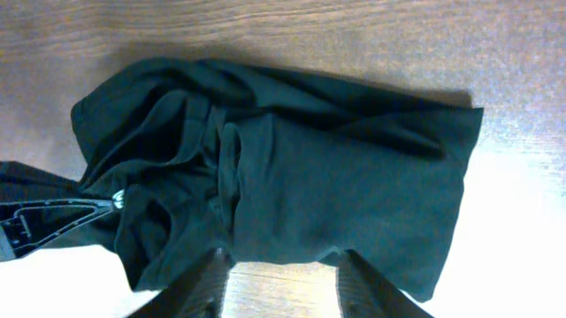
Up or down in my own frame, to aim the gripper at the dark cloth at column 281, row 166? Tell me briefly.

Move the gripper down.

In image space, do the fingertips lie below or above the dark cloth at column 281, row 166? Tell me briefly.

The fingertips appear below the dark cloth at column 281, row 166 in the picture.

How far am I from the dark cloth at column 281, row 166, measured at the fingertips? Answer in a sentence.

Measured from the fingertips, the dark cloth at column 281, row 166 is 0.145 meters away.

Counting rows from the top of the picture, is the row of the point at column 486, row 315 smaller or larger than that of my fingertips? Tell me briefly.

The row number is larger for the point at column 486, row 315.

